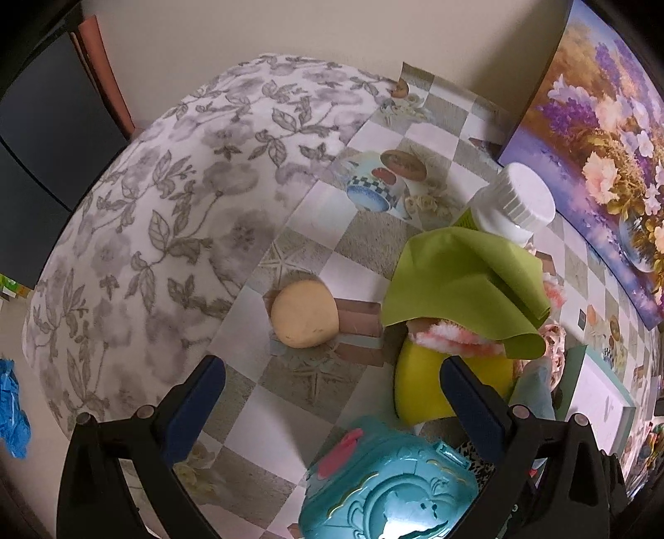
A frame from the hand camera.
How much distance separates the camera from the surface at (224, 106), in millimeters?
277 millimeters
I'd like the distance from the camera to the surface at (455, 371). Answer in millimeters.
93 millimeters
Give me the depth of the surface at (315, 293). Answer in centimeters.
19 centimeters
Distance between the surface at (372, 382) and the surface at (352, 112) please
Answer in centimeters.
31 centimeters
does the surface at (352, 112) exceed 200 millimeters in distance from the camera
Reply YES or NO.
YES
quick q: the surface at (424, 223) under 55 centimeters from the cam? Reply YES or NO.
YES
